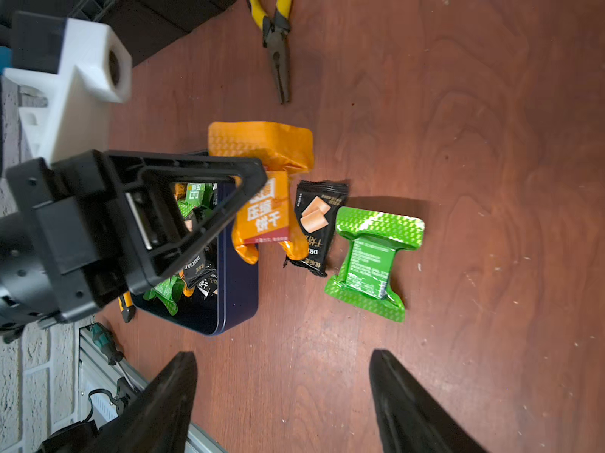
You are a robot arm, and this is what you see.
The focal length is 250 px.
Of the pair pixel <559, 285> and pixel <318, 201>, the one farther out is pixel <318, 201>.
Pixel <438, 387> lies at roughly 0.208 m from the camera.
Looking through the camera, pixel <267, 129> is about 0.150 m away.
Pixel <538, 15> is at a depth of 0.175 m.
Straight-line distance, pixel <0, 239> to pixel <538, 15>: 0.331 m.
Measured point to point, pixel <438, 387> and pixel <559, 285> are 0.107 m apart.
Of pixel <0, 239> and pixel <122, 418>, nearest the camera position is pixel <122, 418>.
